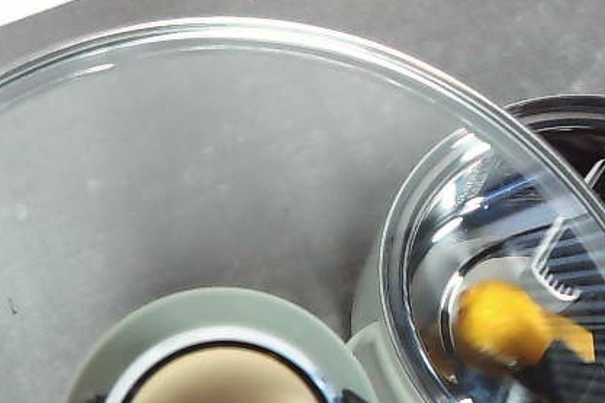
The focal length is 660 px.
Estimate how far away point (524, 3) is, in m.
0.591
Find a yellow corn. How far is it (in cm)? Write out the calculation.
Position in the image: (505, 326)
Edge pixels: (517, 371), (532, 298)
Size in pixels = √((532 − 517)² + (371 − 298)²) = 75 px
Physical size ≈ 4.6 cm
Distance from the camera = focal length × physical size ÷ size in pixels = 660 × 4.6 ÷ 75 = 40.5 cm
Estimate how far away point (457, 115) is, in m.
0.173
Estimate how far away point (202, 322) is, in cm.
11.9
